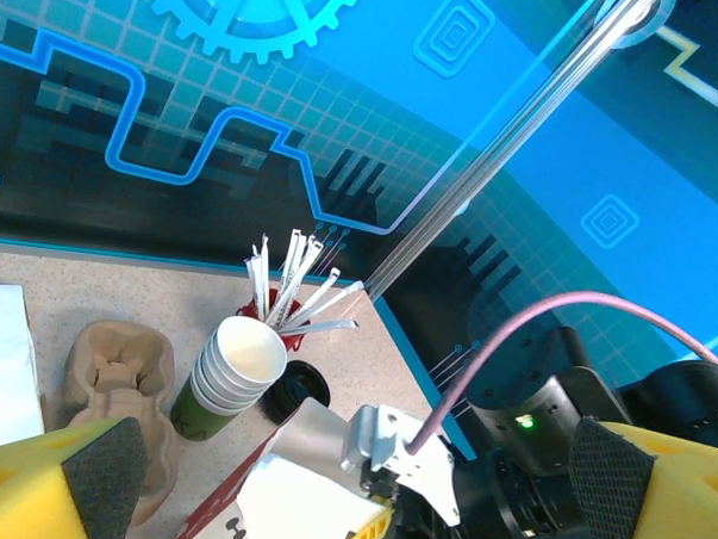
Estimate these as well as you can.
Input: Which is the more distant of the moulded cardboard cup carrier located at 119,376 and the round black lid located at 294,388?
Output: The round black lid
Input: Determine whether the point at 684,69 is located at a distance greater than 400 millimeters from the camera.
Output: Yep
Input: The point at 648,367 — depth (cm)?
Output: 74.9 centimeters
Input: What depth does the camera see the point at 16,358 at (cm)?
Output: 46.4 centimeters
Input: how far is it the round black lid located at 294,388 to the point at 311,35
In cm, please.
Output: 49.5 centimeters
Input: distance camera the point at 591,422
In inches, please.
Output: 3.4 inches
